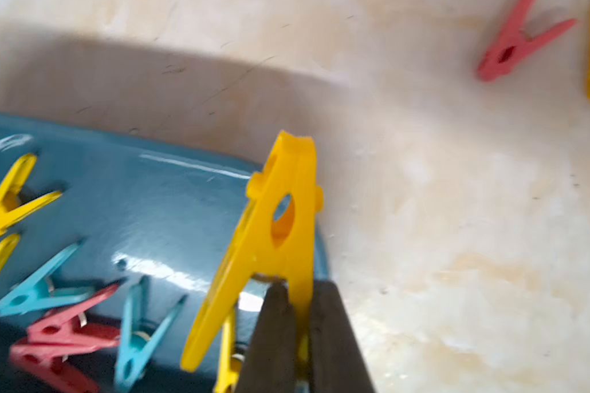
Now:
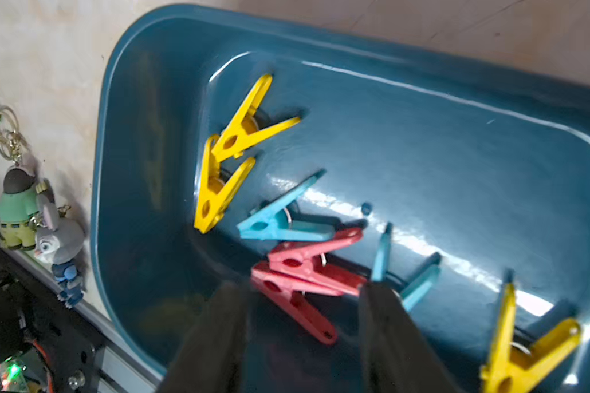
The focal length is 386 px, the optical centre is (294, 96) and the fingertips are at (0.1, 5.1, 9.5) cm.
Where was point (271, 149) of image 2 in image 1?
[34, 223]
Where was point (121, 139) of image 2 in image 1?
out of view
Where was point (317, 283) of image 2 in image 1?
[76, 344]
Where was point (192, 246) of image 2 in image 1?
out of view
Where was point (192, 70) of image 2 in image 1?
out of view
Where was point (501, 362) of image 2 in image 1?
[224, 374]
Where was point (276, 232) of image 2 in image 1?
[35, 303]
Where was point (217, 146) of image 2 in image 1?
out of view
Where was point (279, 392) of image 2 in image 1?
out of view
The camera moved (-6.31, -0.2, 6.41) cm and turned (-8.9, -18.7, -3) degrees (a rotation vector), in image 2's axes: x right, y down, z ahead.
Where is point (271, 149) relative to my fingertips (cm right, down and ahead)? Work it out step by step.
Same point in image 1: (34, 223)
Lens distortion: small
Without the rotation = (34, 223) rotated by (8.9, 18.7, 3) degrees = (190, 138)
Disparity in x = 190 - 271 = -81 px
Pixels from centre = 190 - 294 = -104 px
Depth = (focal length × move right - pixels from centre × move ahead) / disparity = (386 × (-6.31) - (-104) × 6.41) / (-81) = (-2435.66 - (-666.64)) / (-81) = -1769.02 / (-81) = 21.8 cm
Right of the camera ≈ -1.3 cm
Down from the camera ≈ 2.8 cm
Offset = (right, down, depth) - fingertips = (-1.3, 2.8, 21.8) - (0.1, 5.1, 9.5) = (-1.4, -2.3, 12.3) cm
Between the fingers? no
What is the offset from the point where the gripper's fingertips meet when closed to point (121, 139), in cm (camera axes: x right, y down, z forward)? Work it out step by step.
Same point in image 1: out of view, so can't triangulate
Depth by eye ≈ 19.7 cm
Right of the camera ≈ -8.9 cm
Down from the camera ≈ 2.0 cm
Offset = (right, down, depth) - fingertips = (-8.9, 2.0, 19.7) - (0.1, 5.1, 9.5) = (-9.0, -3.1, 10.2) cm
Between the fingers? no
